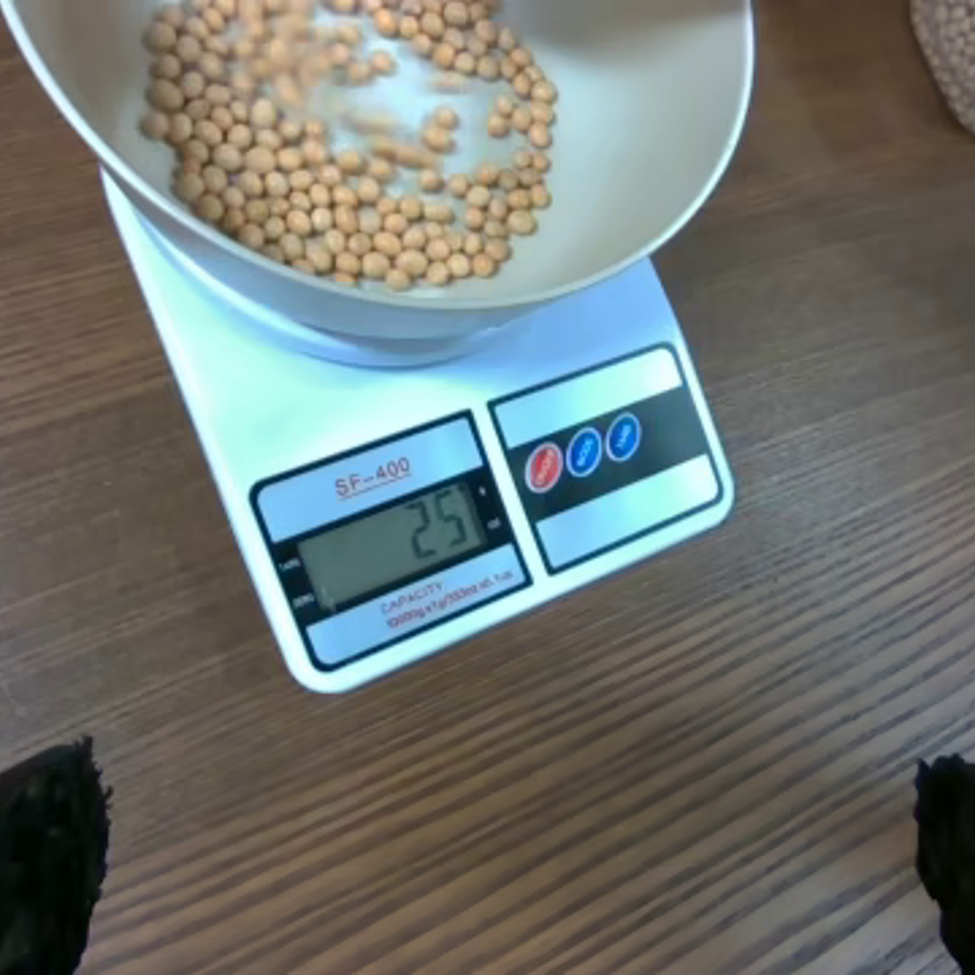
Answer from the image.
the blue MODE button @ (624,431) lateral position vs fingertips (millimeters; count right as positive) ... +29
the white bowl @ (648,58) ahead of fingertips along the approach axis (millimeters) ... 199
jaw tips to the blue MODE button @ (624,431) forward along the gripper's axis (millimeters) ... 186
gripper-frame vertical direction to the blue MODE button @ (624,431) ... down
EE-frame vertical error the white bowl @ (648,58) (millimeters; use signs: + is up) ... +73
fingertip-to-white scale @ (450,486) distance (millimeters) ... 167
